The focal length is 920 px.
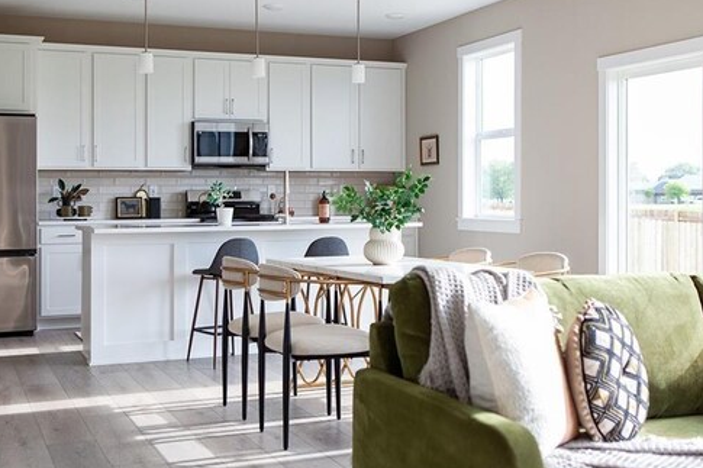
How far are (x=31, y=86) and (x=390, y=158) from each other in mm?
3413

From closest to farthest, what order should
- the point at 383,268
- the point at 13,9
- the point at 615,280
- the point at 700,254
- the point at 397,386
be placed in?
the point at 397,386
the point at 615,280
the point at 383,268
the point at 700,254
the point at 13,9

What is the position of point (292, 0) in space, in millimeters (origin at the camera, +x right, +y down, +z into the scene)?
(-479, -1882, 7328)

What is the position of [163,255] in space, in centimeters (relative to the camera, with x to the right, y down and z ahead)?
(-124, 14, 600)

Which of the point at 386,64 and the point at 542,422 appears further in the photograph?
the point at 386,64

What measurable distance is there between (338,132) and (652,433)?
251 inches

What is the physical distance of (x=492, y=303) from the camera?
8.46ft

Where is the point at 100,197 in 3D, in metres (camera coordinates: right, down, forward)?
(-2.25, -0.33, 8.19)

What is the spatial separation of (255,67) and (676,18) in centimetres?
270

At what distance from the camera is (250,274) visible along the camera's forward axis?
4447 mm

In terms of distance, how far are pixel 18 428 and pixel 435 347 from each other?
2.65 meters

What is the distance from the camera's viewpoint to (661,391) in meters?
2.83

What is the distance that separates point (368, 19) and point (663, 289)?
221 inches

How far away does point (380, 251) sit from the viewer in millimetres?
4753

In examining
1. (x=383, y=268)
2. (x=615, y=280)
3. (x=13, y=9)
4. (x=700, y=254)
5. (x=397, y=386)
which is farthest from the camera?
(x=13, y=9)

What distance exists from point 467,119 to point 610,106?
1.92m

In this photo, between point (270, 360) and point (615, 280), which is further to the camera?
point (270, 360)

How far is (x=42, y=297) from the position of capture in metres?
7.50

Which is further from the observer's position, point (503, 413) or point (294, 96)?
point (294, 96)

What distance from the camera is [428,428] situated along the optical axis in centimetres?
238

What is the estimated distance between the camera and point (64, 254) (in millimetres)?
7570

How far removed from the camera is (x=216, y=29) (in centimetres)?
861

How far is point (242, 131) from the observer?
835 cm
